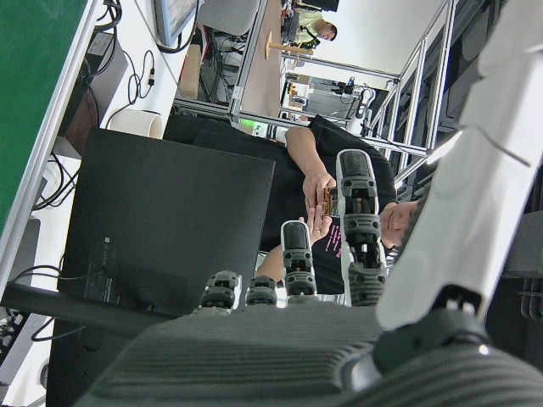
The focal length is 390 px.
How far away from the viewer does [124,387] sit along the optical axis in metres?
0.079

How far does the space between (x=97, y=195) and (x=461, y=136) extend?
2.131 ft

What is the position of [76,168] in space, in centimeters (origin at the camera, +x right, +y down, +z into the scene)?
(-39.7, -7.7, 79.7)

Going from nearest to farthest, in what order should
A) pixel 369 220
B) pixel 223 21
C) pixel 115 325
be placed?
pixel 369 220, pixel 115 325, pixel 223 21

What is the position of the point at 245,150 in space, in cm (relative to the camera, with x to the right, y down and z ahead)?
(-8.4, -17.2, 122.0)

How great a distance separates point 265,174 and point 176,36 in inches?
27.62

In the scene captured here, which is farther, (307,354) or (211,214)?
(211,214)

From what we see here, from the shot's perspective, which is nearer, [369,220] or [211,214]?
[369,220]

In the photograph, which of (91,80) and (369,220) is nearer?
(369,220)

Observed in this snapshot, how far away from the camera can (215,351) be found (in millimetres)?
86

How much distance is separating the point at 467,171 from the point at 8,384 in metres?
0.862

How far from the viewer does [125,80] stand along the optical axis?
3.051ft

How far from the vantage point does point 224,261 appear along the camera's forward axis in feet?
2.064

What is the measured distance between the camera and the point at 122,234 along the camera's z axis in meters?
0.643

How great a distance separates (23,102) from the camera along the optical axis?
0.240 metres

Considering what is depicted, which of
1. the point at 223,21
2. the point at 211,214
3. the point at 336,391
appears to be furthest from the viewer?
the point at 223,21

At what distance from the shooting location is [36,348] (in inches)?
32.54

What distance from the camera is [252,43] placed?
7.772 ft

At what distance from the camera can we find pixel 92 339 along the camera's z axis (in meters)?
0.659

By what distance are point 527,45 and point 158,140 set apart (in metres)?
0.612

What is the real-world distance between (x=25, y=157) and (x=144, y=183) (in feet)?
1.266

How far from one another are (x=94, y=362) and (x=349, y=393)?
70.7cm

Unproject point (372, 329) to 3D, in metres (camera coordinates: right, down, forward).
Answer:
(0.024, 0.030, 0.094)
